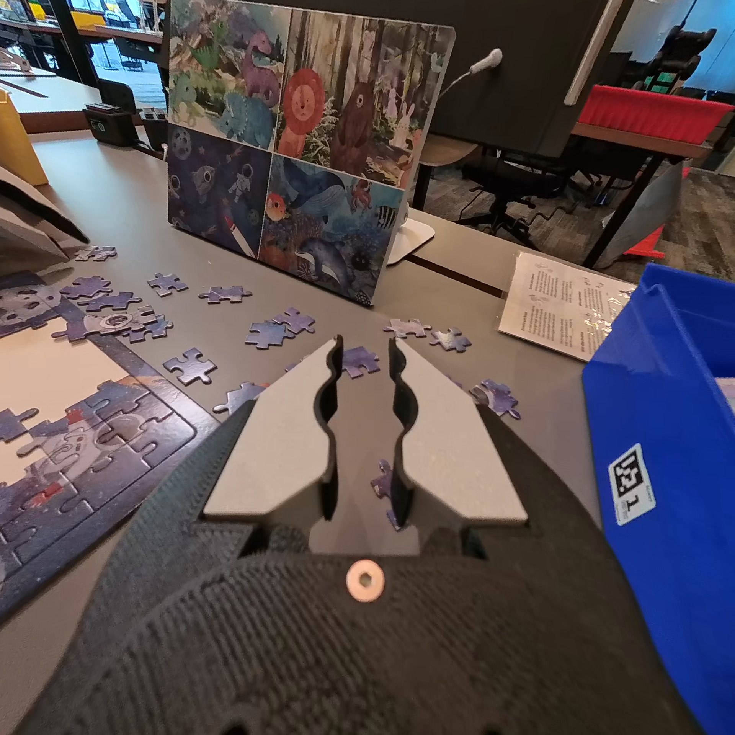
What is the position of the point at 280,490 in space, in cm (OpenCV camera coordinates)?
(-1.9, 2.7, 6.8)

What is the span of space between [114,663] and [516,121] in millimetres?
361

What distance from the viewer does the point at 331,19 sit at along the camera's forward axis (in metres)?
0.260

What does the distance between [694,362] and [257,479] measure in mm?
206

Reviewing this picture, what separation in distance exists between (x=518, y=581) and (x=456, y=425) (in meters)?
0.040

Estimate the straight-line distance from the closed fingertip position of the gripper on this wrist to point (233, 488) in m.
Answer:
0.098

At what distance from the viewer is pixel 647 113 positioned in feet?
3.438

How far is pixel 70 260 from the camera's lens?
327 mm

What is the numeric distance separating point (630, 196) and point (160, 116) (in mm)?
1786

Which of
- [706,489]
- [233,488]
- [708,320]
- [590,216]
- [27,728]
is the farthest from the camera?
[590,216]

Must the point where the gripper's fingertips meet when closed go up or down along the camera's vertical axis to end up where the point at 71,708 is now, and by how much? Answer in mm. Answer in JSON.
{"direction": "down", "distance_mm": 59}

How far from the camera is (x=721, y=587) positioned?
111 millimetres

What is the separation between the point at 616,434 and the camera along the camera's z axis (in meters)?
0.204

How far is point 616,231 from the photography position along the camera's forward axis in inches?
58.78

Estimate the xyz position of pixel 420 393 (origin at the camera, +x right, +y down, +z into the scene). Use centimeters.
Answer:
(1.7, 0.8, 9.8)

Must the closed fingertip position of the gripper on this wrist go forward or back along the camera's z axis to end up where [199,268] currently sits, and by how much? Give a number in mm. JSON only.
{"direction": "forward", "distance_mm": 191}

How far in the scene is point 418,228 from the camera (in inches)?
18.74

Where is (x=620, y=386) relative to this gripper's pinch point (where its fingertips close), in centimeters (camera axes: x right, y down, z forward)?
(17.8, 2.7, 6.4)

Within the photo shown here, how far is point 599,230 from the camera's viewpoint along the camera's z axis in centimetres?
265.9

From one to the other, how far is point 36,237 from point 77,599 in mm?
330

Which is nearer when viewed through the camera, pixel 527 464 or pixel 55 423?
pixel 527 464

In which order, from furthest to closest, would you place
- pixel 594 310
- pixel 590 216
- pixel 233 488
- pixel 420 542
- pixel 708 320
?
pixel 590 216 > pixel 594 310 > pixel 708 320 > pixel 420 542 > pixel 233 488

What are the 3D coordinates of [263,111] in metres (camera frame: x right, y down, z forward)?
(-0.104, -0.257, 0.309)

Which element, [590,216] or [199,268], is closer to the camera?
[199,268]

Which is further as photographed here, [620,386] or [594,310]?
[594,310]

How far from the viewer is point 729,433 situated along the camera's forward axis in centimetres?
12.3

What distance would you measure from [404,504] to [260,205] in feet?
1.189
